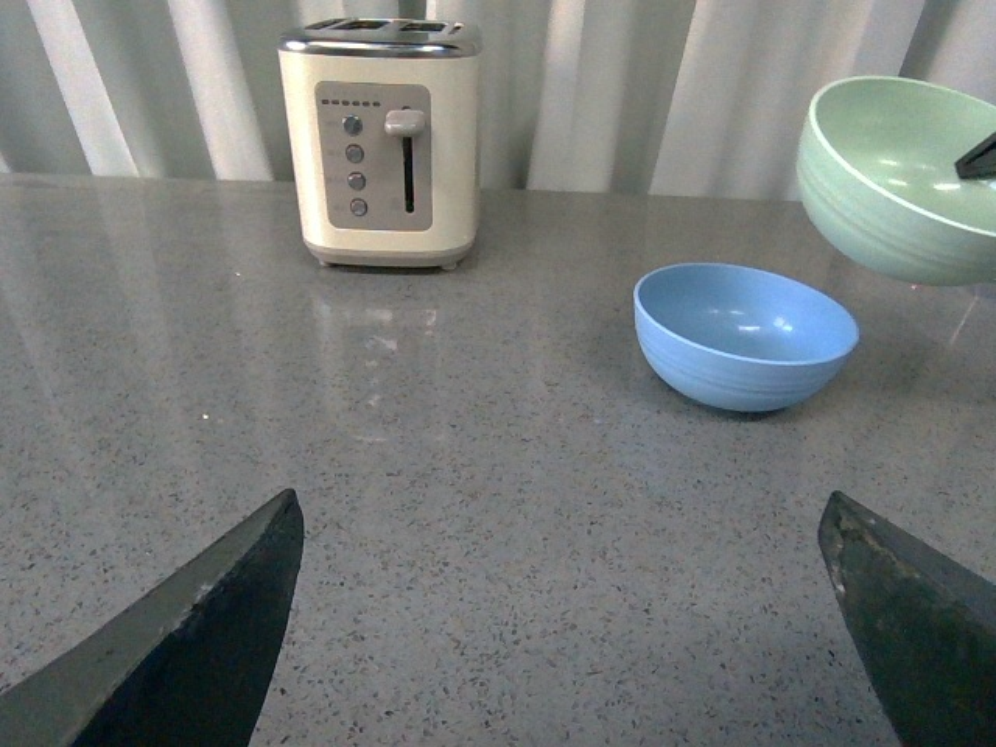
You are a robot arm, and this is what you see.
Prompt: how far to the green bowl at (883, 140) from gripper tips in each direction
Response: It needs 23.7cm to the right, 0.7cm up and 33.8cm forward.

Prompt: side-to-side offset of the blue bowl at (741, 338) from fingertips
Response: Approximately 16.3cm to the right.

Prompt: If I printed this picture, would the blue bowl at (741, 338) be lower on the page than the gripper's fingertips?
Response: No.

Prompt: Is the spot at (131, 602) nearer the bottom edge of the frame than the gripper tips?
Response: Yes.

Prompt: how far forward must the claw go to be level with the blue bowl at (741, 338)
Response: Roughly 31.5cm.

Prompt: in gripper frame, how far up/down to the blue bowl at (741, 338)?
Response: The up/down offset of the blue bowl at (741, 338) from the tool axis, in the gripper's own frame, is 12.1cm down.

